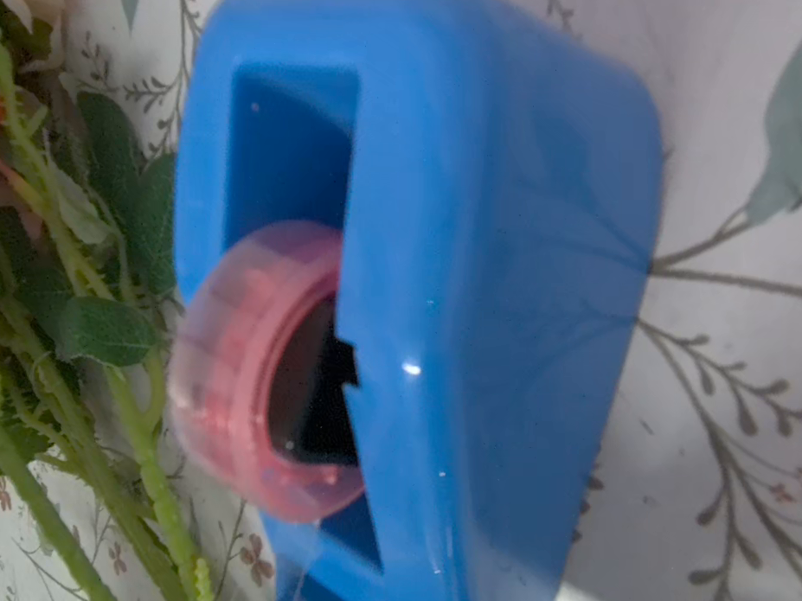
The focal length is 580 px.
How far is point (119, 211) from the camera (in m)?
0.178
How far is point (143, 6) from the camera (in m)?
0.169
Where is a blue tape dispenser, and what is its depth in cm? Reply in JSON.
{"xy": [421, 157], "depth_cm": 6.4}
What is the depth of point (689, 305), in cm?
9.4
